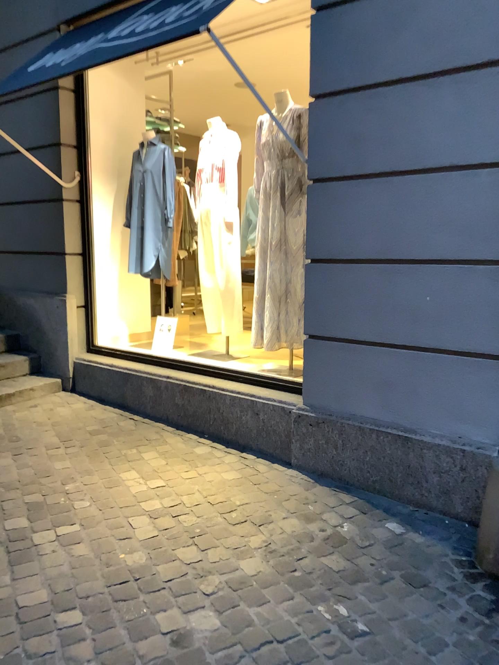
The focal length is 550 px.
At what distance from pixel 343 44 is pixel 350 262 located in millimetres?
1038

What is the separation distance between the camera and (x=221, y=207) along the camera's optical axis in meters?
3.96

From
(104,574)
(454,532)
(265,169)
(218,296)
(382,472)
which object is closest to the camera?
(104,574)

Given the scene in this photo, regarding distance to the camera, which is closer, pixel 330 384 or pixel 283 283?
pixel 330 384

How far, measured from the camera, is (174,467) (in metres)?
2.98

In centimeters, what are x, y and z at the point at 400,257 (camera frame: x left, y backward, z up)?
(-71, -261, 32)

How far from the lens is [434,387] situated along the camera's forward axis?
101 inches

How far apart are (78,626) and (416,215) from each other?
2113 mm

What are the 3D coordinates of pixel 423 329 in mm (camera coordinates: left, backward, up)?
(-814, -2574, -22)

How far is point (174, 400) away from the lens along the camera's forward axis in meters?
3.67

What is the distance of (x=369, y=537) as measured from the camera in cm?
234

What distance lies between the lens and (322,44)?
2.70 metres

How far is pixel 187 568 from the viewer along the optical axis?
82.4 inches

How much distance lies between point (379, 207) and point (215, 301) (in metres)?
1.71

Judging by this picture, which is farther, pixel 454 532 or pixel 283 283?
pixel 283 283

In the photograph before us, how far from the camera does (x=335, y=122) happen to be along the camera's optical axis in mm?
2748

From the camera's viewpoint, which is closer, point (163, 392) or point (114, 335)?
point (163, 392)

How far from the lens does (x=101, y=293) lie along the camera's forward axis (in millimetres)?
4531

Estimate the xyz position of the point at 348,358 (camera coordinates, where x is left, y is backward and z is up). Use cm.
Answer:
(-51, -284, -17)

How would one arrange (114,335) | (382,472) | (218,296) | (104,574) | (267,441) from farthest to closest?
1. (114,335)
2. (218,296)
3. (267,441)
4. (382,472)
5. (104,574)

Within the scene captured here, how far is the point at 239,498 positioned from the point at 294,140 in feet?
7.11

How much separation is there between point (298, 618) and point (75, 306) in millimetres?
3120

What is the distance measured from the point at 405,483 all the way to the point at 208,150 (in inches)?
101
